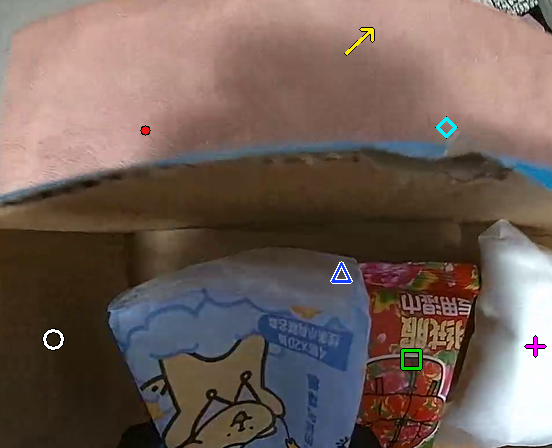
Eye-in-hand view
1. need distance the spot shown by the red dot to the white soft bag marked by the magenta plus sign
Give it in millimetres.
200 millimetres
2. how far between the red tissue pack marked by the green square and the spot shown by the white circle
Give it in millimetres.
135 millimetres
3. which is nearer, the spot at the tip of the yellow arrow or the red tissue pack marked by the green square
the red tissue pack marked by the green square
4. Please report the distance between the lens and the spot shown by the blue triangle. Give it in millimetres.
84 millimetres
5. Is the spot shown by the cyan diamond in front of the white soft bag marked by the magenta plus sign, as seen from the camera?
no
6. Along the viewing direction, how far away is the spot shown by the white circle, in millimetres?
101 millimetres
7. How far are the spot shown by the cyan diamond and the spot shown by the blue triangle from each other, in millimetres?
132 millimetres
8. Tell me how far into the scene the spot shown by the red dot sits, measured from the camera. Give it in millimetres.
165 millimetres
